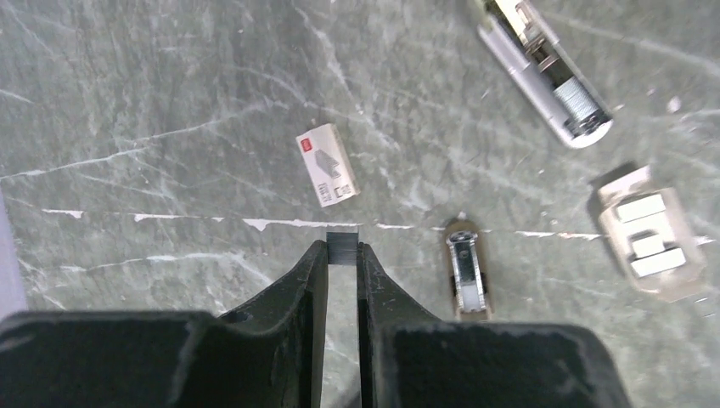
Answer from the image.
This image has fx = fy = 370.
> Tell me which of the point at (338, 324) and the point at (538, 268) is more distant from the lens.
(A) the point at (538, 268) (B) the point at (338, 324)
B
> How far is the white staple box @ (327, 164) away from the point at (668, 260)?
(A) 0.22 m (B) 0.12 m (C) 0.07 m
A
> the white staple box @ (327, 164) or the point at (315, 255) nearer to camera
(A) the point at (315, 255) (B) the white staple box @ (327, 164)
A
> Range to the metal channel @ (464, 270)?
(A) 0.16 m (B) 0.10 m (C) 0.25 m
C
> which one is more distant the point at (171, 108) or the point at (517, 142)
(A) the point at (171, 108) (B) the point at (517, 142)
A
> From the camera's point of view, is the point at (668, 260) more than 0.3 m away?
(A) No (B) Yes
A
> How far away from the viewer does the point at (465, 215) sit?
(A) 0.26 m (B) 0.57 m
A
